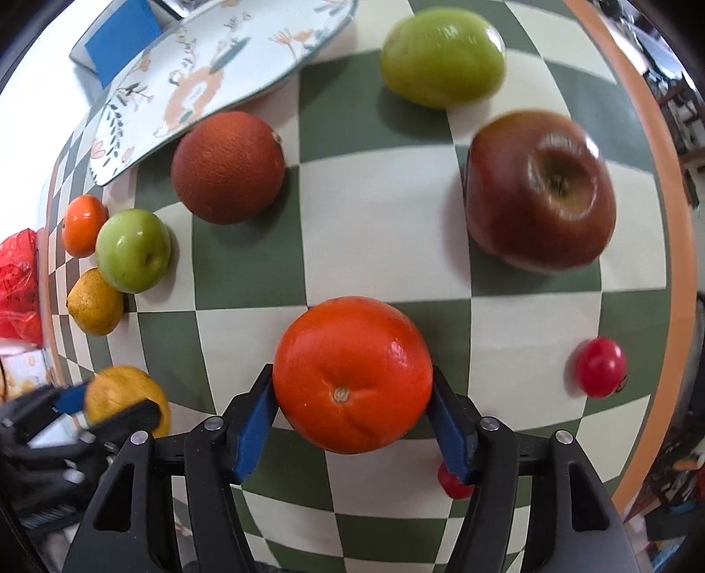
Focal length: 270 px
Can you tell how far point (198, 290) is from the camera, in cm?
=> 15.2 cm
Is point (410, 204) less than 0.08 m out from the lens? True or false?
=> False
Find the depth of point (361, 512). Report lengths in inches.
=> 5.7 in
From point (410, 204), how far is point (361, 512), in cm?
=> 19.3 cm
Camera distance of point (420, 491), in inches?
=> 5.2 in
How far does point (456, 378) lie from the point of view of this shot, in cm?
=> 12.2 cm
